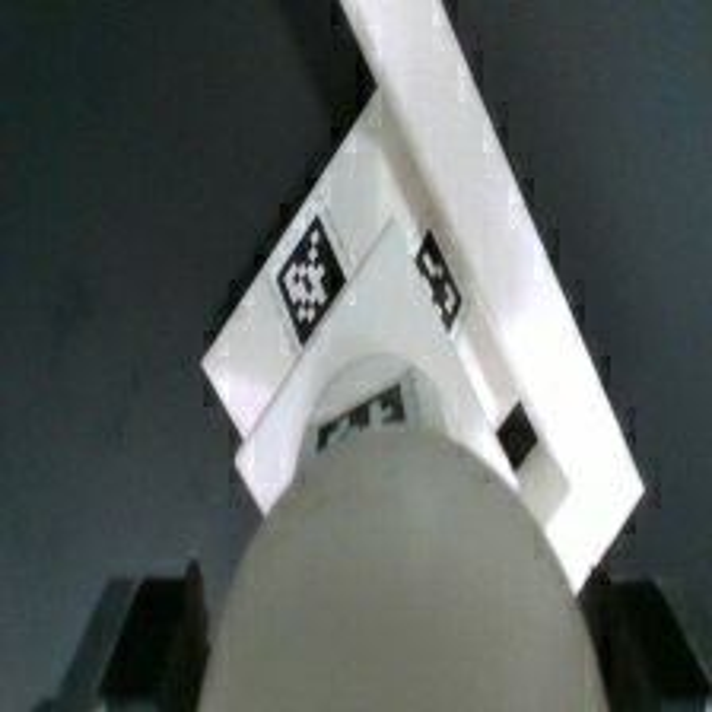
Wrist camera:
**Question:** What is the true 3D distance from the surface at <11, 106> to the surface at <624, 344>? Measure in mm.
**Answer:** 238 mm

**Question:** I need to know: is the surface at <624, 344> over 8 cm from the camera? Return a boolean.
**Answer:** true

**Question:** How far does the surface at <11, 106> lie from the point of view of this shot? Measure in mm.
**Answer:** 178 mm

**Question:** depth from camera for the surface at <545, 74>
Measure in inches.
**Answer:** 7 in

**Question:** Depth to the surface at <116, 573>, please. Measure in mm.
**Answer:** 202 mm

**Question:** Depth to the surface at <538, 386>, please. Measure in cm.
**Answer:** 17 cm

